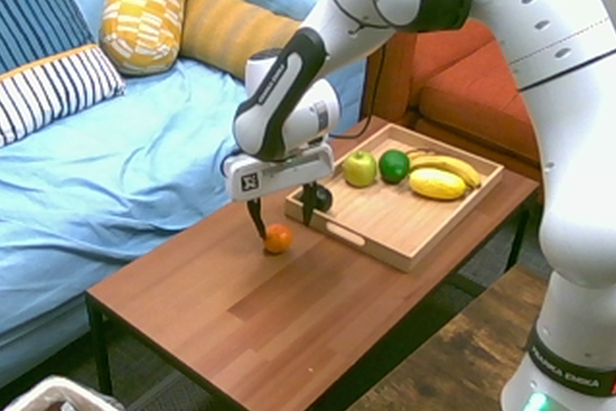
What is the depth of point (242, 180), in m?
1.321
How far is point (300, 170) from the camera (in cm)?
135.3
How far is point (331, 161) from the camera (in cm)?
136.1
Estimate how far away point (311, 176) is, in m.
1.367
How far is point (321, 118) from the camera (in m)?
1.185
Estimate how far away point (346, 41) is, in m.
1.008
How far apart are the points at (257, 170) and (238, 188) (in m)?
0.045
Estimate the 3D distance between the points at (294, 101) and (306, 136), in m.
0.113
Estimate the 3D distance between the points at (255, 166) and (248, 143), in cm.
16.2
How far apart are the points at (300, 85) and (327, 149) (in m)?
0.305
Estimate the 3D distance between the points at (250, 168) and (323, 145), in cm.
13.7
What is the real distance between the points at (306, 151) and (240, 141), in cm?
19.2
